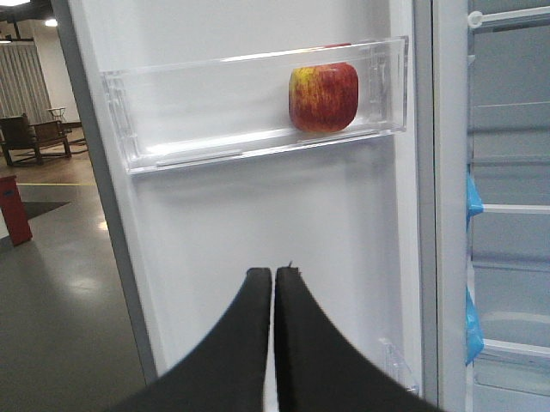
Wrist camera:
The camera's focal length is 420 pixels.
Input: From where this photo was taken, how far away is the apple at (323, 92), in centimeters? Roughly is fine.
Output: I'd say 41 centimeters.
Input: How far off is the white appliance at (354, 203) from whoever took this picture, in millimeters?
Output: The white appliance at (354, 203) sits about 513 millimeters away.
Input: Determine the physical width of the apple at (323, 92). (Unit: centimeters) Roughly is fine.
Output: 7 centimeters or so.
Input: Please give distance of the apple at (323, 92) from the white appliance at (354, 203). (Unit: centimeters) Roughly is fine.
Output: 16 centimeters or so.
